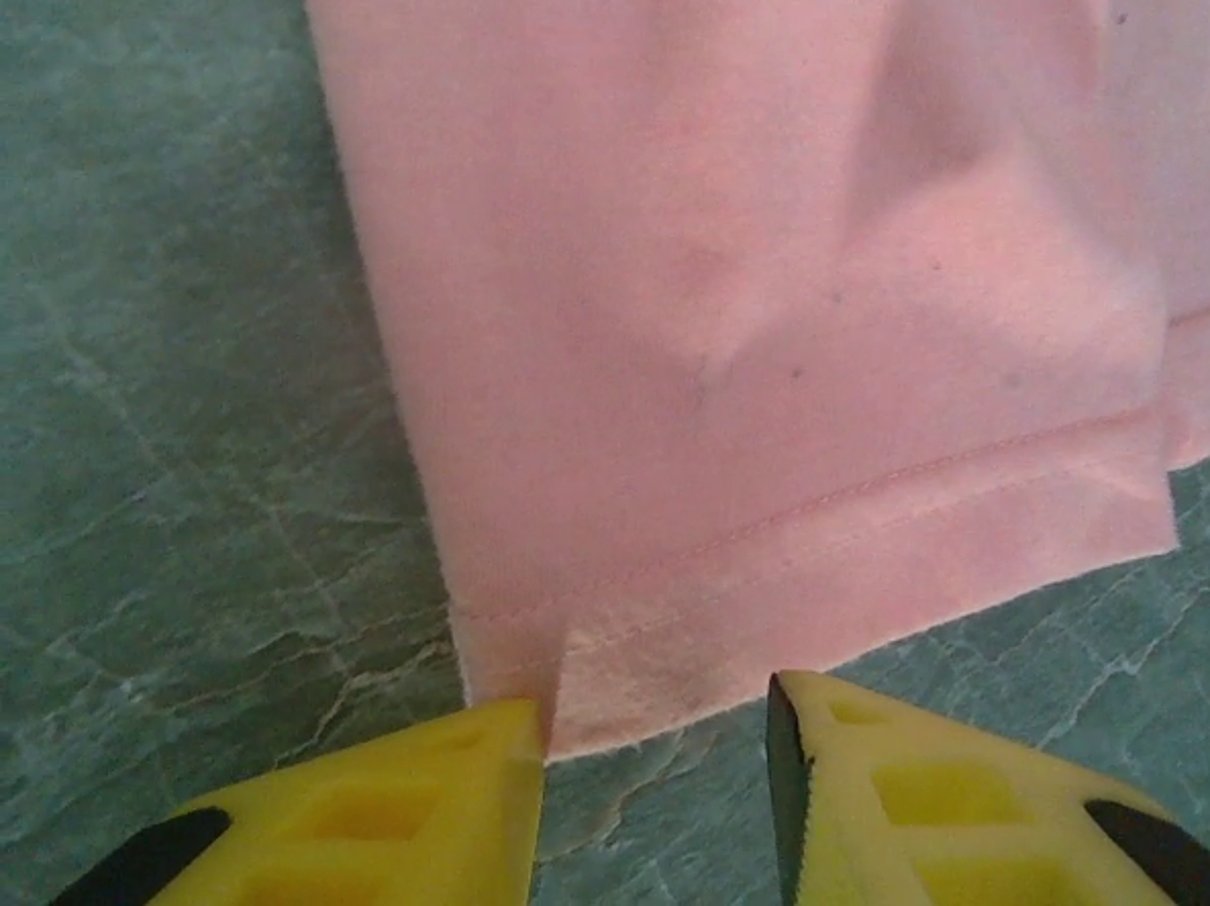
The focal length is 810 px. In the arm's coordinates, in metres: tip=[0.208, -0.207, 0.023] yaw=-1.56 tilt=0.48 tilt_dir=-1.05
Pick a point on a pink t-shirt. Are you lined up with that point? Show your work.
Pink t-shirt: pixel (778, 294)
Going straight down, the gripper lands at: (629, 685)
Offset right in the image ≈ 0.022 m
Offset up in the image ≈ 0.047 m
Image right, in the arm's axes = (cos(yaw), sin(yaw)) = (cos(-1.56), sin(-1.56)) = (0.011, -1.000)
Image up, in the arm's axes = (-sin(yaw), cos(yaw)) = (1.000, 0.011)
Move = offset right × image right + offset up × image up = 0.022 × (0.011, -1.000) + 0.047 × (1.000, 0.011) = (0.047, -0.021) m
Goal = tip + move = (0.208, -0.207) + (0.047, -0.021) = (0.255, -0.228) m
Distance to move = √(0.047² + (-0.021)²) = 0.051 m
Lined up (within 0.02 m)? 0.051 ≥ 0.02, so no
